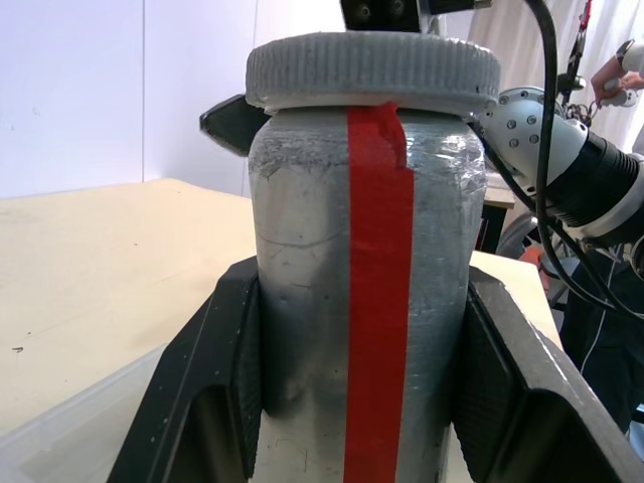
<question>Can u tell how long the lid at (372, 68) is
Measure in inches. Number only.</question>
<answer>1.8</answer>
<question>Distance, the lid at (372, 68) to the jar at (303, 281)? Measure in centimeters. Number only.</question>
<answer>3.6</answer>
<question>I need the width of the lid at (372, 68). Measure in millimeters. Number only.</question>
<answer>11</answer>
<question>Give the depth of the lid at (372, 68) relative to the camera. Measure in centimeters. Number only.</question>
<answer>6.1</answer>
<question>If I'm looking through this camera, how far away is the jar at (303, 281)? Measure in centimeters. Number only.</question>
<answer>6.7</answer>
